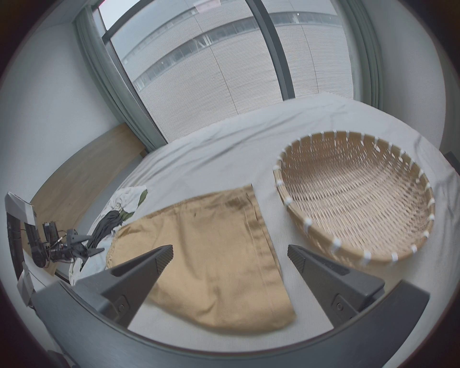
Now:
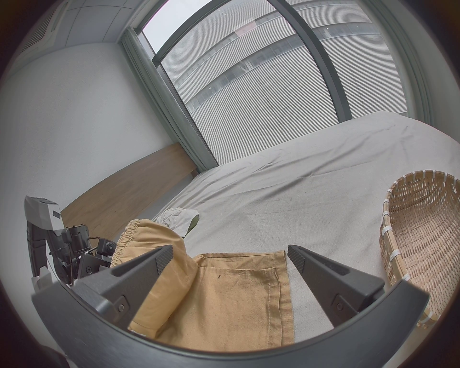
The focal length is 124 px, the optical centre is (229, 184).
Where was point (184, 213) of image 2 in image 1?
[134, 190]
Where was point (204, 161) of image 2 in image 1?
[152, 140]
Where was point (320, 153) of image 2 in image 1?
[255, 126]
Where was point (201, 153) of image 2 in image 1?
[149, 132]
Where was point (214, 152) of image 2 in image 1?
[162, 130]
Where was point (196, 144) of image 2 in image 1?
[143, 123]
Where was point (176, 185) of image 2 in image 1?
[126, 167]
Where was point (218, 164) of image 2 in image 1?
[166, 142]
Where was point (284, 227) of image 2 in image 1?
[212, 184]
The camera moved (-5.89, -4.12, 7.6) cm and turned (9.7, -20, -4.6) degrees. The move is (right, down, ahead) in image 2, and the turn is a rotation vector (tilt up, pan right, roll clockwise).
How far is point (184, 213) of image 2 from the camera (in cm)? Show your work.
Same point in image 1: (134, 190)
Lens distortion: too large to triangulate
Estimated depth ≈ 58.4 cm
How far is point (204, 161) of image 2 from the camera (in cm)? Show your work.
Same point in image 1: (152, 140)
Lens distortion: too large to triangulate
Estimated depth ≈ 141.0 cm
